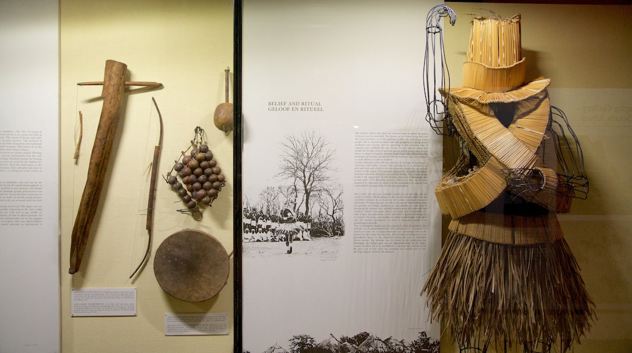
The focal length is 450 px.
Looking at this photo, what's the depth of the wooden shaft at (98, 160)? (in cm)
187.5 centimeters.
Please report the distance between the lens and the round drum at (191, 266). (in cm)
191.9 centimeters.
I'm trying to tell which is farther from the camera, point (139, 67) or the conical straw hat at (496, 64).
Point (139, 67).
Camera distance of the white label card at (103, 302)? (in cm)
191.5 centimeters.
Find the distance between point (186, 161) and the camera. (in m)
1.899 meters.
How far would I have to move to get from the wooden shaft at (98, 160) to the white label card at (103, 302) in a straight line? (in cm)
60.2 centimeters.
